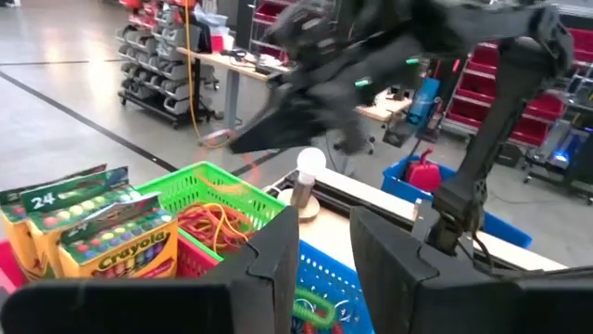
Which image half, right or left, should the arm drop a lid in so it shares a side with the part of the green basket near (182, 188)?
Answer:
left
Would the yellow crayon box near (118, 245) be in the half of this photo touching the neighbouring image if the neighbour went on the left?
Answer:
yes
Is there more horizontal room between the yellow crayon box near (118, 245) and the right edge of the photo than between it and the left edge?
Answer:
yes
